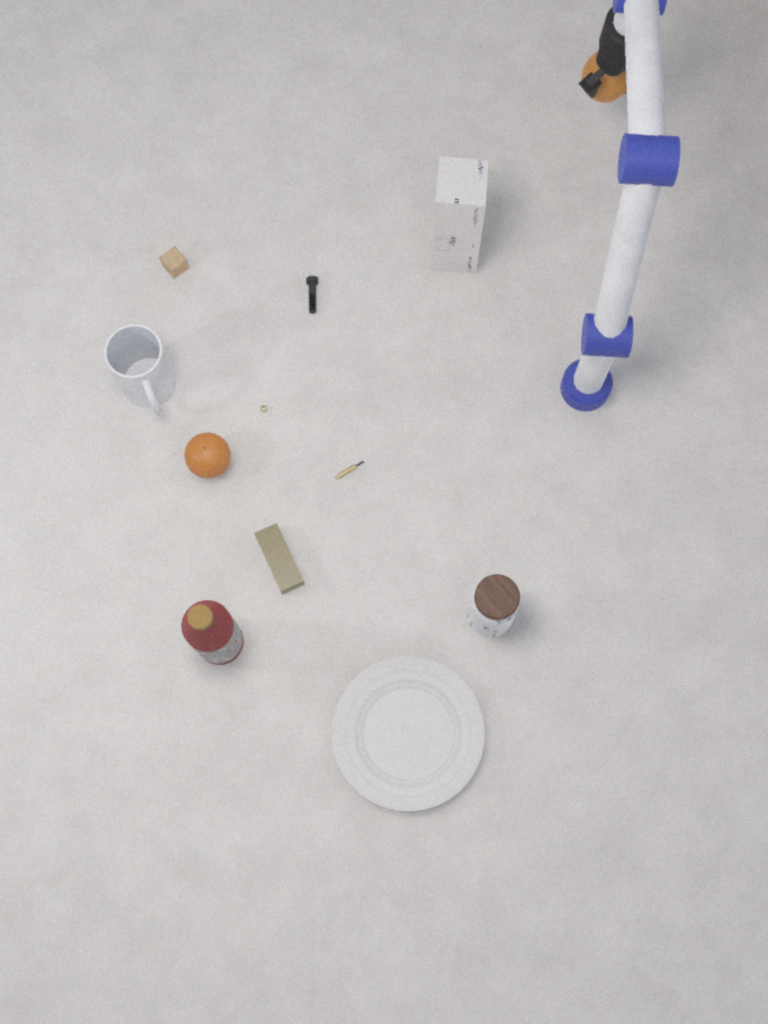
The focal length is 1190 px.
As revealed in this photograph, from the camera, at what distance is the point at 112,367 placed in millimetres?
1653

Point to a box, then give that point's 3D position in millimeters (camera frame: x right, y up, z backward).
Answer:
[459, 214], at (103, 404, -1616)

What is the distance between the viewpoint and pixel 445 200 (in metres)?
1.59

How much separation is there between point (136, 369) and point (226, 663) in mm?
455

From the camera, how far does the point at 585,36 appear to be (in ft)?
6.20

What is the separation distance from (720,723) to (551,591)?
28.4 centimetres

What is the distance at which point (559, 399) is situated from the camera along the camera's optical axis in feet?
5.65

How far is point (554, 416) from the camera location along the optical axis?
1715mm

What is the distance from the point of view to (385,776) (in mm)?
1571

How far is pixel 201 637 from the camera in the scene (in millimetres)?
1480

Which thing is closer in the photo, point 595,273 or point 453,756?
point 453,756

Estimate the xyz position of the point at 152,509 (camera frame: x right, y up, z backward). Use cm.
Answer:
(-32.7, 0.4, -168.1)

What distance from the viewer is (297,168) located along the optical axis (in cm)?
182.9

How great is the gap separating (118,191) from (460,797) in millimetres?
1035

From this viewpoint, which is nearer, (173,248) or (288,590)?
(288,590)

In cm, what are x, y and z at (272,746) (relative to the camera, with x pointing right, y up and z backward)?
(-14.9, -31.3, -158.9)

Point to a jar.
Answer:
(493, 605)

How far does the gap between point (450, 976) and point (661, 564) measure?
0.61 metres

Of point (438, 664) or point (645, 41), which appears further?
point (438, 664)
